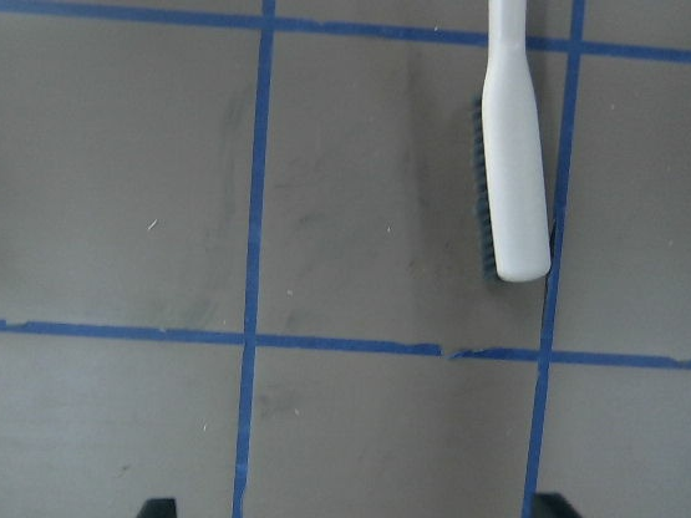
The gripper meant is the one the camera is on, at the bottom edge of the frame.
What's the lateral misalignment of the brush handle at (511,133) relative to the jaws (centimeters)?
right 12.3 centimetres
Give me the range from the camera to the brush handle at (511,133). Measure in centimeters.
38.9 centimetres
Robot, how far up or down in your own frame do you need to shift to line up with the brush handle at (511,133) (centimeters)?
up 14.6 centimetres
